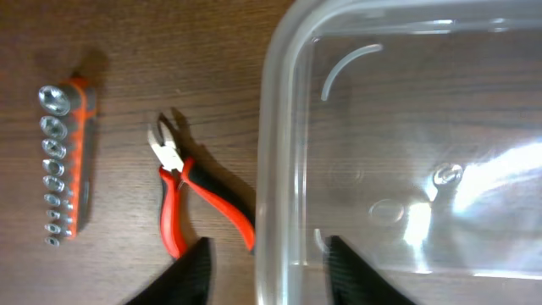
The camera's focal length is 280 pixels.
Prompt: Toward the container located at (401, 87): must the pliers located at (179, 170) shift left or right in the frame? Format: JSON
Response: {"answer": "right"}

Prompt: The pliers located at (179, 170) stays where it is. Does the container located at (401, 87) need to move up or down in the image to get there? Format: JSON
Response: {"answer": "down"}

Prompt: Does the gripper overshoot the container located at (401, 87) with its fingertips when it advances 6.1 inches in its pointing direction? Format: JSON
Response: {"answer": true}

